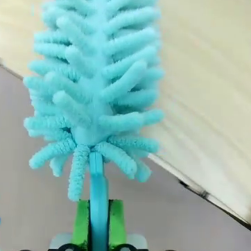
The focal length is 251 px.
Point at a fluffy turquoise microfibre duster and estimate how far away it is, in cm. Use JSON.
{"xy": [93, 94], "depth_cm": 11.5}
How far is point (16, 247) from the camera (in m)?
0.578
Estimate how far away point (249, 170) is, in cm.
17.5
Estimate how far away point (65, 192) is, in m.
0.553
